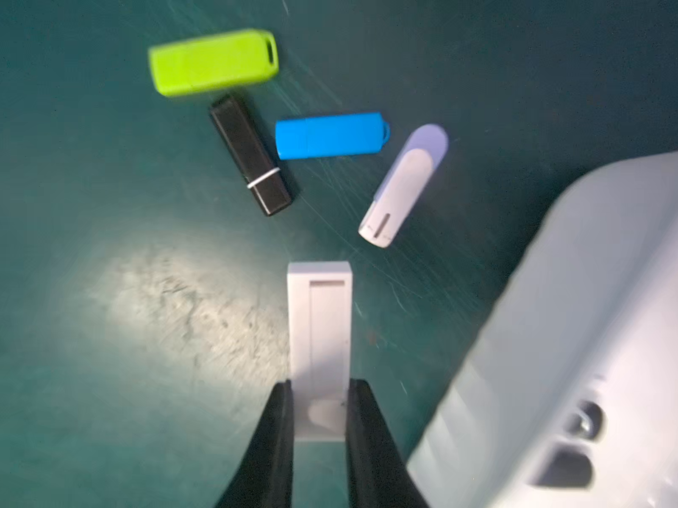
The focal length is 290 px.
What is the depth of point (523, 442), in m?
0.101
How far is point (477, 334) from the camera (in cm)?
16.3
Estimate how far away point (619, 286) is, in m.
0.093
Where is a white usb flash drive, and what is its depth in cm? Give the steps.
Pixel: (319, 325)
Endpoints: (319, 261), (321, 442)
Apparent size = √((321 − 319)² + (442 − 261)²) = 181 px
Physical size ≈ 5.2 cm
Distance from the camera = focal length × physical size / apparent size = 290 × 5.2 / 181 = 8.3 cm
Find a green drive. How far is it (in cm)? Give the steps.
Pixel: (213, 62)
Endpoints: (150, 72), (277, 52)
Apparent size = √((277 − 150)² + (72 − 52)²) = 129 px
Physical size ≈ 6.0 cm
Distance from the camera = focal length × physical size / apparent size = 290 × 6.0 / 129 = 13.5 cm
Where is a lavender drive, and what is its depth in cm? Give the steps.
Pixel: (404, 184)
Endpoints: (387, 174), (421, 194)
Apparent size = √((421 − 387)² + (194 − 174)²) = 39 px
Physical size ≈ 1.9 cm
Distance from the camera = focal length × physical size / apparent size = 290 × 1.9 / 39 = 14.1 cm
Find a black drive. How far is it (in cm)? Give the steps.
Pixel: (251, 155)
Endpoints: (235, 162), (266, 146)
Apparent size = √((266 − 235)² + (162 − 146)²) = 35 px
Physical size ≈ 1.7 cm
Distance from the camera = focal length × physical size / apparent size = 290 × 1.7 / 35 = 14.1 cm
